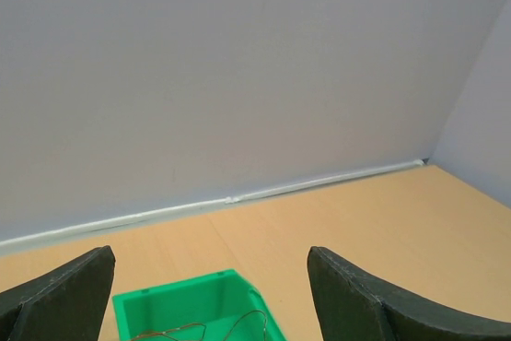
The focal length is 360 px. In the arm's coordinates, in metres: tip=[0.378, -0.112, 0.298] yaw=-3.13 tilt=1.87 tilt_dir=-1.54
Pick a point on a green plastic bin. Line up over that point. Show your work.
Green plastic bin: at (216, 299)
Where the gripper would land: below the picture
Gap right in the picture: about 0.011 m
Gap up in the picture: about 0.191 m
Picture right, in the arm's axes = (cos(yaw), sin(yaw)) = (cos(-3.13), sin(-3.13)) = (-1.000, -0.012)
Picture up, in the arm's axes = (-sin(yaw), cos(yaw)) = (0.012, -1.000)
Move = gap right * picture right + gap up * picture up = 0.011 * (-1.000, -0.012) + 0.191 * (0.012, -1.000) = (-0.009, -0.191) m
Goal = tip + move = (0.378, -0.112) + (-0.009, -0.191) = (0.369, -0.303) m
Length of the move = sqrt((-0.009)^2 + (-0.191)^2) = 0.191 m
Lined up to begin with (within 0.02 m)? 0.191 >= 0.02, so no
